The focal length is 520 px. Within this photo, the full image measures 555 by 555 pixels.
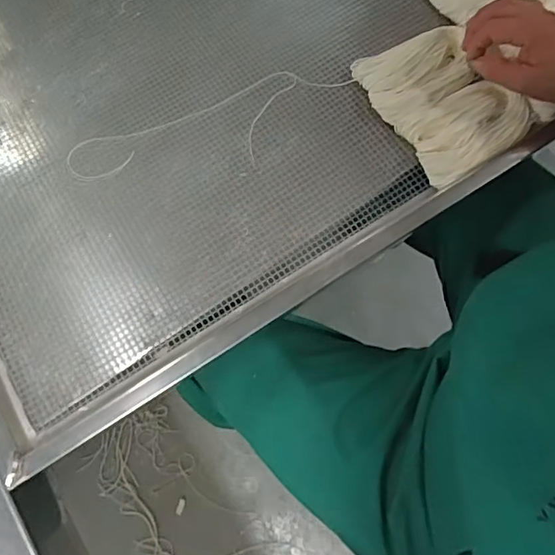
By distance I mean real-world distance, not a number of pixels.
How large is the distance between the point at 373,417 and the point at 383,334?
1.956 ft

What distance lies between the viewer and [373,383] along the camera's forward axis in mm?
529

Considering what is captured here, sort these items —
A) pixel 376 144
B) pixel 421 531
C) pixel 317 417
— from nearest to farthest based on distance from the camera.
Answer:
pixel 421 531
pixel 317 417
pixel 376 144

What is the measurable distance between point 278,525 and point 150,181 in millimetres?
838

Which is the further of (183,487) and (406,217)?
(183,487)

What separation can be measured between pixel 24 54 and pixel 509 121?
0.56 metres

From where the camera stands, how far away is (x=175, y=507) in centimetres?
110.4

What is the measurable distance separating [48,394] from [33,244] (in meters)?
0.15

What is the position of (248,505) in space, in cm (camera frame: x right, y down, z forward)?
(-6.6, 44.8, 112.2)

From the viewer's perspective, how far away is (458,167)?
54.5 cm

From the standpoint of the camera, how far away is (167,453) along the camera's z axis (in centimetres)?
112.2

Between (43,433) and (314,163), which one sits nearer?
(43,433)

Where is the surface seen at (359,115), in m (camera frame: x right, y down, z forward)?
(0.091, -0.184, 0.570)

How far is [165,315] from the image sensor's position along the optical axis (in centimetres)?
50.9

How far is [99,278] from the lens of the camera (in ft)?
1.70

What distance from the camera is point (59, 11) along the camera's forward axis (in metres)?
0.57

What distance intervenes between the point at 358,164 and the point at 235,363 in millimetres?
249

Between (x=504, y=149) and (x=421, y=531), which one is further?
(x=504, y=149)

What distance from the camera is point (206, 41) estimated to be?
580mm

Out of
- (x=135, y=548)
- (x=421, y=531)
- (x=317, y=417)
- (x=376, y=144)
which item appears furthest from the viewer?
(x=135, y=548)

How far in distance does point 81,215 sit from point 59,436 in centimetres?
21.3

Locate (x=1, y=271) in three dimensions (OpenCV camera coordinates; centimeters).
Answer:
(-28.4, -0.7, 51.2)

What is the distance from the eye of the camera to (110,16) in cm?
57.8
